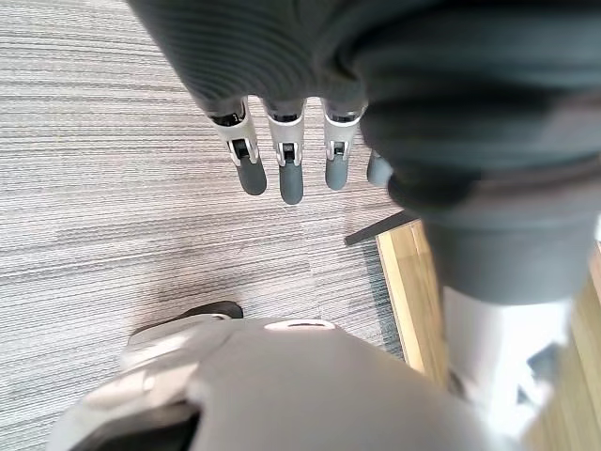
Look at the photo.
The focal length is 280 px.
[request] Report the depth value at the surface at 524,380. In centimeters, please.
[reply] Roughly 6.3 centimeters.
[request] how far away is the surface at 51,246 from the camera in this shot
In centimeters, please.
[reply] Roughly 44.9 centimeters.
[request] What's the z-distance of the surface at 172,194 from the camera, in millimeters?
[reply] Roughly 530 millimeters.
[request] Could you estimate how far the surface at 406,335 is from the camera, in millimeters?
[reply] Roughly 553 millimeters.
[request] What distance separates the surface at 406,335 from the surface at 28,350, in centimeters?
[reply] Roughly 62.1 centimeters.
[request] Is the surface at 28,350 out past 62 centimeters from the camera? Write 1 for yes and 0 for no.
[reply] 0
